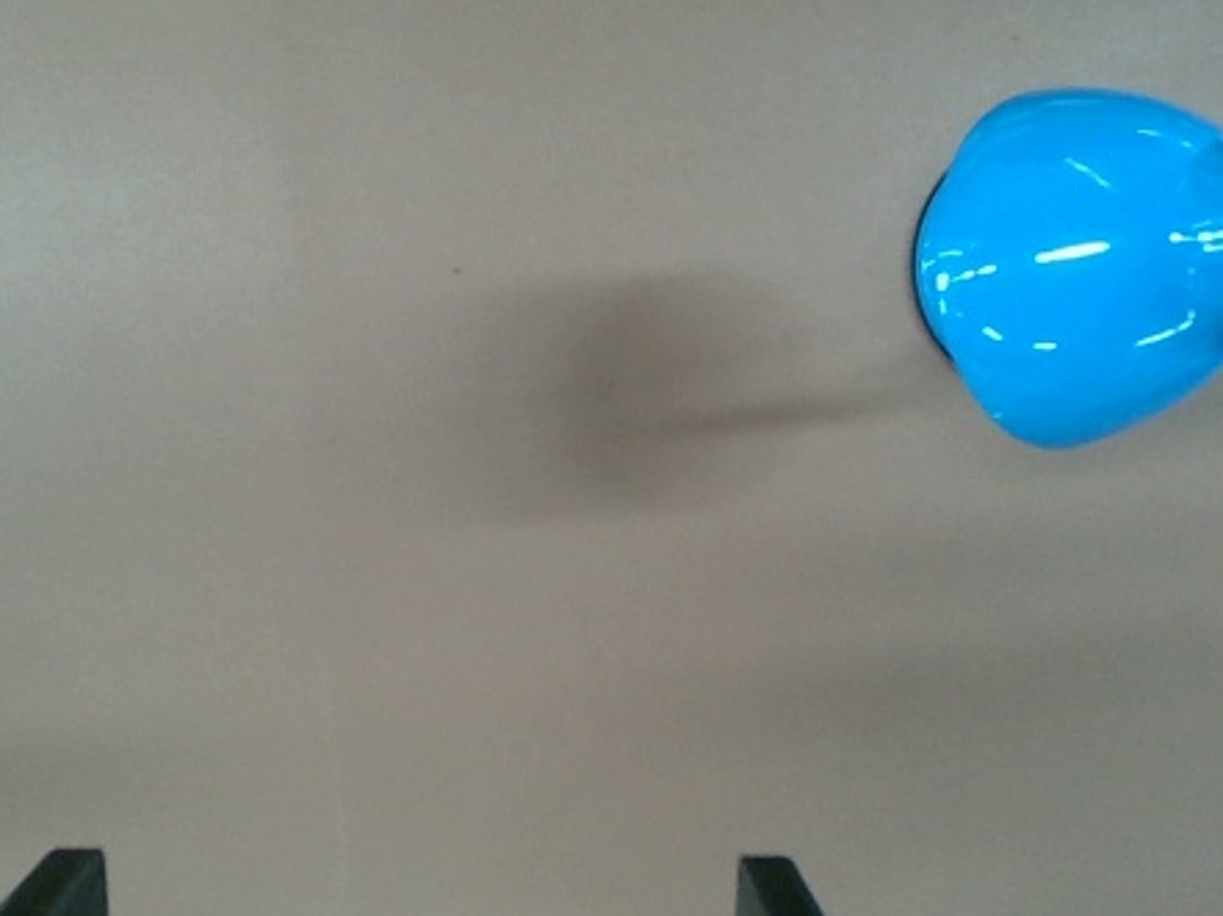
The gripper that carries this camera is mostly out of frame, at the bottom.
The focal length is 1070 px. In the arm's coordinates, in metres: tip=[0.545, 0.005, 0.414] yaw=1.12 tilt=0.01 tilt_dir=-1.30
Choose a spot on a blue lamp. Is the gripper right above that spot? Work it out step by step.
Blue lamp: at (1077, 280)
Spot straight below the gripper: (481, 504)
Gap right in the image ≈ 0.187 m
Gap up in the image ≈ 0.100 m
Image right, in the arm's axes = (cos(yaw), sin(yaw)) = (cos(1.12), sin(1.12)) = (0.436, 0.900)
Image up, in the arm's axes = (-sin(yaw), cos(yaw)) = (-0.900, 0.436)
Move = gap right · image right + gap up · image up = 0.187 · (0.436, 0.900) + 0.100 · (-0.900, 0.436) = (-0.008, 0.212) m
New position = tip + move = (0.545, 0.005) + (-0.008, 0.212) = (0.537, 0.217) m
Length of the move = √((-0.008)² + 0.212²) = 0.212 m
Lined up (within 0.02 m)? 0.212 ≥ 0.02, so no
